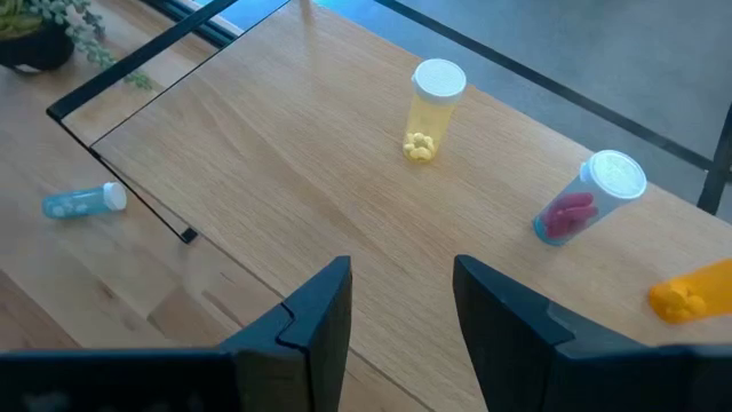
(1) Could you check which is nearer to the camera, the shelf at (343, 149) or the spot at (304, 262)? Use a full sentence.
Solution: Of the shelf at (343, 149) and the spot at (304, 262), the camera is closer to the spot at (304, 262).
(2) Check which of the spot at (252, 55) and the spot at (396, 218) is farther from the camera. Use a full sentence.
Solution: Comparing the spot at (252, 55) with the spot at (396, 218), the object at greater depth is the spot at (252, 55).
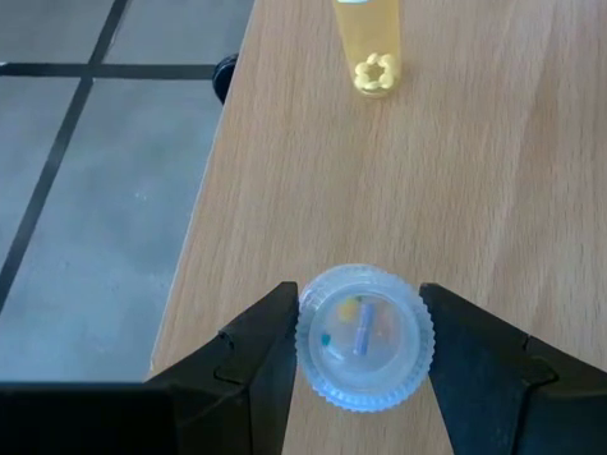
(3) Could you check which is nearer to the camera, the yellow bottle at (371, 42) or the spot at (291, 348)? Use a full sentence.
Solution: Of the yellow bottle at (371, 42) and the spot at (291, 348), the camera is closer to the spot at (291, 348).
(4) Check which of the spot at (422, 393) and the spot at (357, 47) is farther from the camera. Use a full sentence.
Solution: Comparing the spot at (422, 393) with the spot at (357, 47), the object at greater depth is the spot at (357, 47).
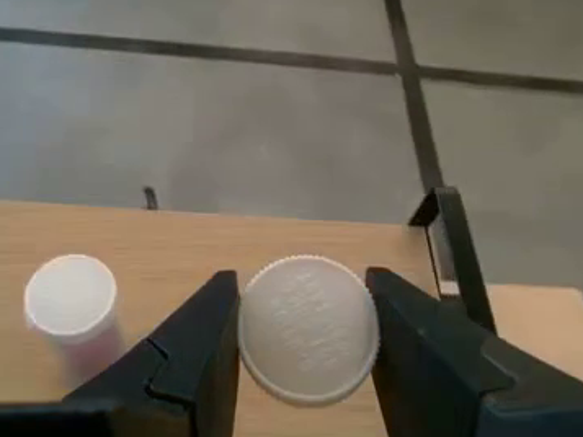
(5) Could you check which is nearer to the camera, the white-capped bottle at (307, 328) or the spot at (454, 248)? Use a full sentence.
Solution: Of the white-capped bottle at (307, 328) and the spot at (454, 248), the camera is closer to the white-capped bottle at (307, 328).
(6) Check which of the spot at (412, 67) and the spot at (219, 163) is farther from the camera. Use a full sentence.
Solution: Comparing the spot at (412, 67) with the spot at (219, 163), the object at greater depth is the spot at (412, 67).
